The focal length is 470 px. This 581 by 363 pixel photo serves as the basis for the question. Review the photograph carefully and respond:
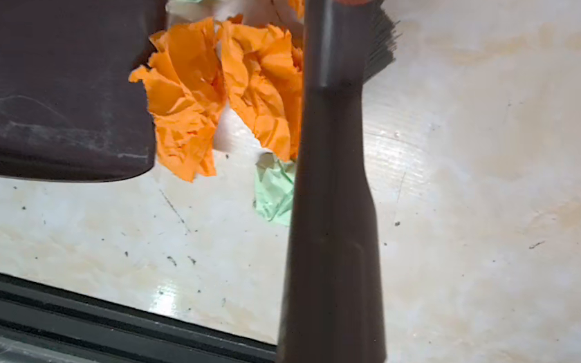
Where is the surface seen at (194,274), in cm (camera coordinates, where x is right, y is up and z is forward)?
(-6.3, -5.8, 31.7)

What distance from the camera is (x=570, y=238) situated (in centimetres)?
25.5

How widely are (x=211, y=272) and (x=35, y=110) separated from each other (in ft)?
0.448

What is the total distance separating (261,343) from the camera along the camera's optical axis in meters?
0.343

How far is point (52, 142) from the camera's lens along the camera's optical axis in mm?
282

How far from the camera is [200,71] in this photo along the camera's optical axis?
9.01 inches

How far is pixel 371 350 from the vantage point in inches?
3.35

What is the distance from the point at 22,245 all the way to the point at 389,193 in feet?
0.818

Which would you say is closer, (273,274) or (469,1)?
(469,1)

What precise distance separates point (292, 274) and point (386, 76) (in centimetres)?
15.6

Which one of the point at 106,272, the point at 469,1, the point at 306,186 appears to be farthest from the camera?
the point at 106,272

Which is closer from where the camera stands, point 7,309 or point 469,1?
point 469,1

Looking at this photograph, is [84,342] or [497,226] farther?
[84,342]

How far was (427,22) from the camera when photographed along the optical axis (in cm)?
21.4

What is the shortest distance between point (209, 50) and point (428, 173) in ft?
0.427

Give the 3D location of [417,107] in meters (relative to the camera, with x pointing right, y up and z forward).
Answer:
(0.066, 0.036, 0.234)

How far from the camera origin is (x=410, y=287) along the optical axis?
0.958 feet

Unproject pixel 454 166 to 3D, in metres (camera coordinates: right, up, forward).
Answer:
(0.090, 0.008, 0.247)

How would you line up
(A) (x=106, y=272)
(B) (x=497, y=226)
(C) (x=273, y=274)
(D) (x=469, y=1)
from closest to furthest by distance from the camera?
(D) (x=469, y=1)
(B) (x=497, y=226)
(C) (x=273, y=274)
(A) (x=106, y=272)

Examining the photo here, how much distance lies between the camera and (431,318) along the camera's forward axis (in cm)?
30.2

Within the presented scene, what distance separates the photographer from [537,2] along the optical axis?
201 millimetres

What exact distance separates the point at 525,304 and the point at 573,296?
28mm

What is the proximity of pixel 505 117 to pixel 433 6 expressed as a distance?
2.58 inches
